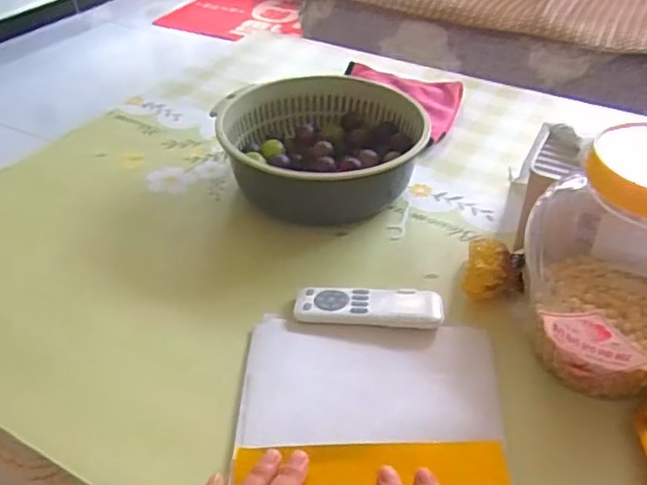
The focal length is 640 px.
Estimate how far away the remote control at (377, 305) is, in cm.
55.7
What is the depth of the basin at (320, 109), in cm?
72.2
